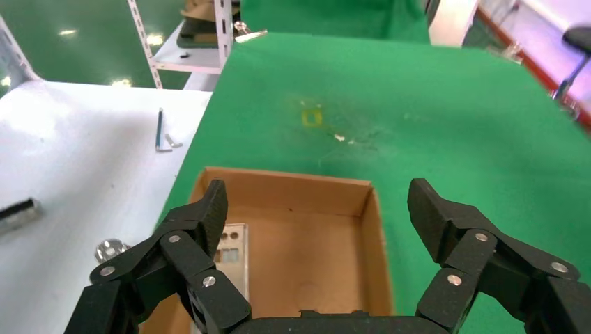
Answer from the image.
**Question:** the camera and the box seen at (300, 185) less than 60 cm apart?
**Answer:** Yes.

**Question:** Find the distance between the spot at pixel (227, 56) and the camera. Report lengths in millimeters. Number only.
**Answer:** 632

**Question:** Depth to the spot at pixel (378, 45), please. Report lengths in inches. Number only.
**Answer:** 25.9

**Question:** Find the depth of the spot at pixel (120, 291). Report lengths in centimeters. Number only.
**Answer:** 8.6

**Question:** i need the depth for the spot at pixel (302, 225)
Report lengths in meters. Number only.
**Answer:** 0.334

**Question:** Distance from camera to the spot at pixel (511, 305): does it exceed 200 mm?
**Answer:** No.

